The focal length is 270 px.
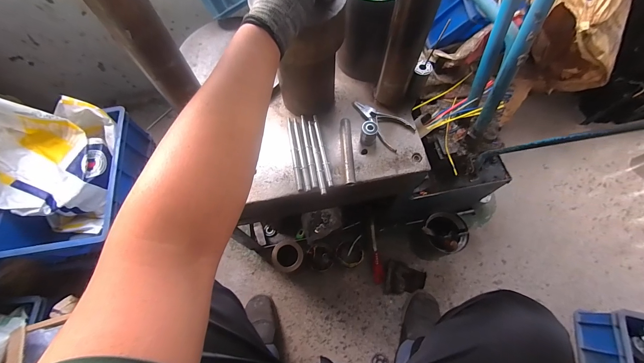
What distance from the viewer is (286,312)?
83.7 centimetres

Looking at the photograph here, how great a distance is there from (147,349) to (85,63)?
1.199m

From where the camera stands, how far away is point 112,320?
0.605 ft

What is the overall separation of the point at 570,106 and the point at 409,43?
3.674 ft

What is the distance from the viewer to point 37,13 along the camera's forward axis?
0.820m

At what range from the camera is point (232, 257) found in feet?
2.947

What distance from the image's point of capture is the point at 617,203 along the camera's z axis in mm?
953

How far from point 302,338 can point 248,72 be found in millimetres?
783

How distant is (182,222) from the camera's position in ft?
0.730

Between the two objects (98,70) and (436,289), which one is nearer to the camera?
(436,289)

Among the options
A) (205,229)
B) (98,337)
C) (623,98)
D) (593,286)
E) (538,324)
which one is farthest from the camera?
(623,98)

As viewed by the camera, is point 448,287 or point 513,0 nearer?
point 513,0

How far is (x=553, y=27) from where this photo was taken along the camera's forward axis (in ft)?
2.904

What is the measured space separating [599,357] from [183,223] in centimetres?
108.1

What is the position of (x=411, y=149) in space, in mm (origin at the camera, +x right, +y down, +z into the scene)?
(180, -63, 548)

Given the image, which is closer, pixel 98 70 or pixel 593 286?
pixel 593 286

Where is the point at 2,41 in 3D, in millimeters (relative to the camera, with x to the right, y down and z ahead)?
(-1018, -445, 874)

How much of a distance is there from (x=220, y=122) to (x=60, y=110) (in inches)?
31.51

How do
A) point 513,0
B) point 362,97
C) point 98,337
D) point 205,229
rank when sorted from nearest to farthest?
point 98,337 < point 205,229 < point 513,0 < point 362,97

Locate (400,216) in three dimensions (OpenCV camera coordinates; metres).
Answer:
(0.259, 0.114, 0.901)

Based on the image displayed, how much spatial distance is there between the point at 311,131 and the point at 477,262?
707mm

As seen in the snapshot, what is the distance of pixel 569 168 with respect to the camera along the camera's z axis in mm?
1015

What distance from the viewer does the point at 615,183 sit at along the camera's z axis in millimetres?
996
